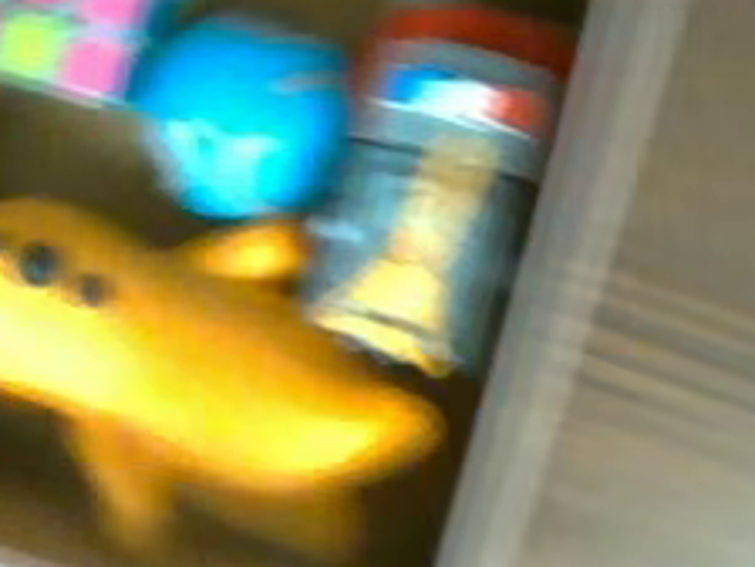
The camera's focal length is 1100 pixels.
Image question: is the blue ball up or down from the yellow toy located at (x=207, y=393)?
Up.
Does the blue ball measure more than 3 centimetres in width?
Yes.
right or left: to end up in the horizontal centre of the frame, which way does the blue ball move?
Right.
